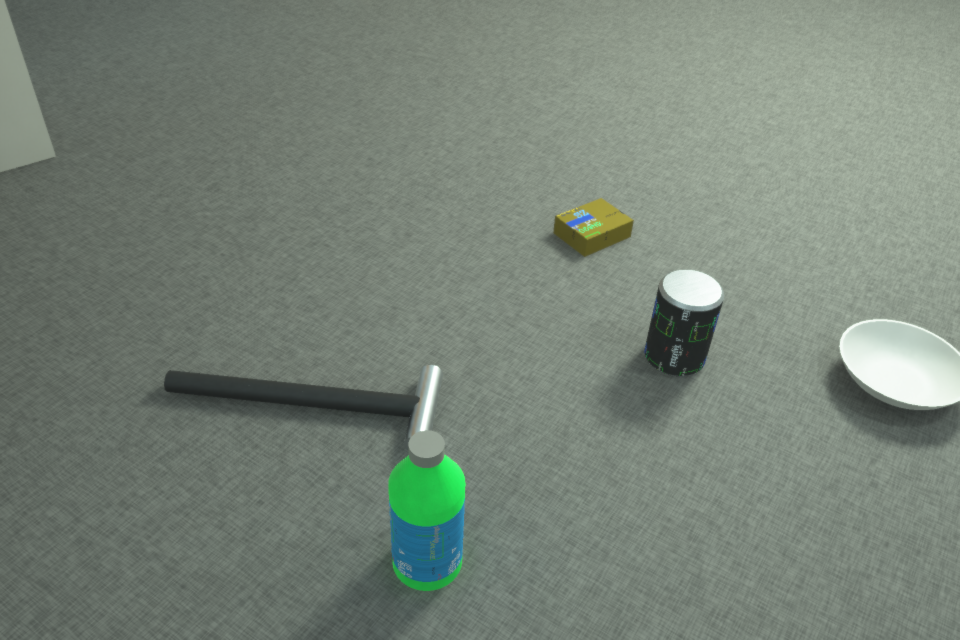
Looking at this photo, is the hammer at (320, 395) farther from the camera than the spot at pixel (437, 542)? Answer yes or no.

Yes.

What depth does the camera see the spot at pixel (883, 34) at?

184.5 cm.

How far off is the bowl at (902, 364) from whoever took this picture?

104.0 cm.

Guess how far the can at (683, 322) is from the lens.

95.6 cm.

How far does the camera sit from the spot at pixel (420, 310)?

108.9 cm.

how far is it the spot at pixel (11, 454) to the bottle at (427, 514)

48.2 cm.

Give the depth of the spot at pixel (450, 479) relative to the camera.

71.7 cm.

